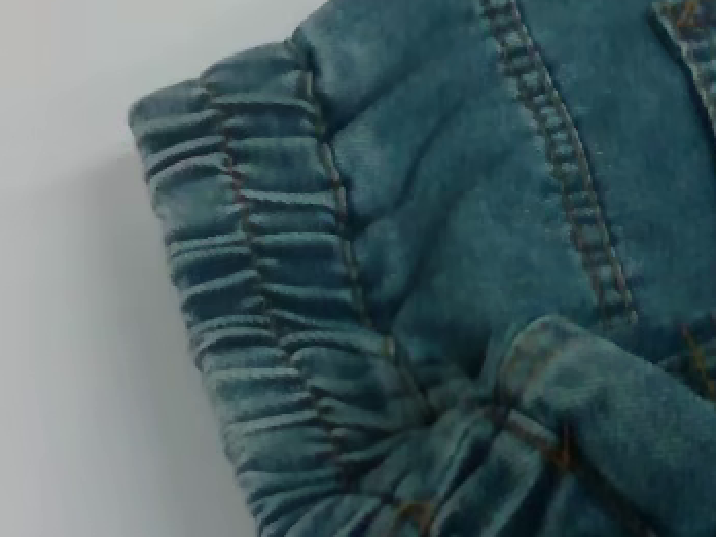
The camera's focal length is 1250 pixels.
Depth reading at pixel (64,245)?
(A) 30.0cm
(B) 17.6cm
A

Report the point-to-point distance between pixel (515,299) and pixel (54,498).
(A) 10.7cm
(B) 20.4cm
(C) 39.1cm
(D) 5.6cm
A

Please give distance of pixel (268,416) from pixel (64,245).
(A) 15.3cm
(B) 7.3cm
B

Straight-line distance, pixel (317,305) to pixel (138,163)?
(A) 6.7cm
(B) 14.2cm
A

